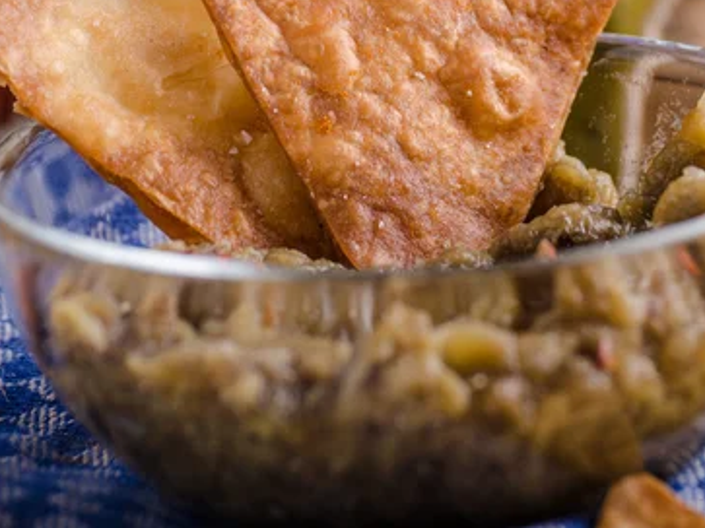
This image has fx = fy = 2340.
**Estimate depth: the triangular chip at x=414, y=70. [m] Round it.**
0.35 meters.

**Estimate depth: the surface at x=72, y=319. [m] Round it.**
0.30 meters.

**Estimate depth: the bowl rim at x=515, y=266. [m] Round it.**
0.29 meters.

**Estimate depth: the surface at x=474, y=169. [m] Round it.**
0.35 meters.

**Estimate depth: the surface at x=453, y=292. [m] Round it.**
0.29 meters.

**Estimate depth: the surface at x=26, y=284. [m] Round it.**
0.31 meters.

